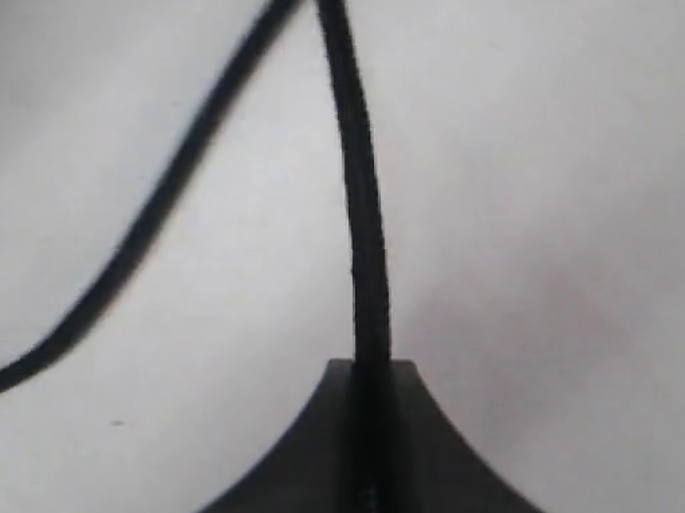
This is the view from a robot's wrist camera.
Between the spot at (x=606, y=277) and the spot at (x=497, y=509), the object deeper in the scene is the spot at (x=606, y=277).
